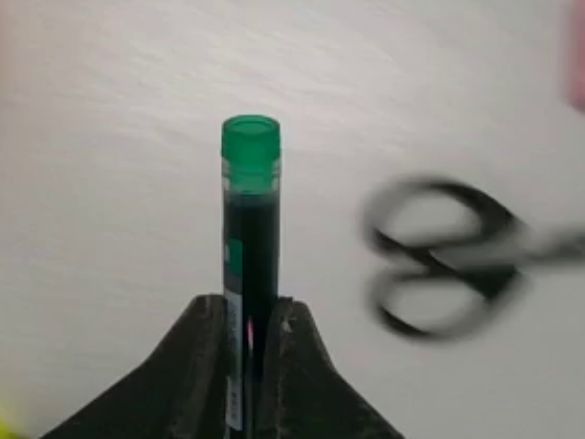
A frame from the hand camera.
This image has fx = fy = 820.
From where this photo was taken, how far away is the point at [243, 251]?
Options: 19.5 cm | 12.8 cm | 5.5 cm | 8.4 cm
12.8 cm
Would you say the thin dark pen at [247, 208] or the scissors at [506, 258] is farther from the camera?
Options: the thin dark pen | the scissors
the scissors
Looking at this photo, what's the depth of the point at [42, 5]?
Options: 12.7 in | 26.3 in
12.7 in
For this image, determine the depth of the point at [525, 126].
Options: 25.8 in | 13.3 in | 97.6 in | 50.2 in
13.3 in
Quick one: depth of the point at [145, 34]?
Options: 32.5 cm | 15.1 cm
32.5 cm
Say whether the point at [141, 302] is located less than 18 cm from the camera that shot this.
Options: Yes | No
No
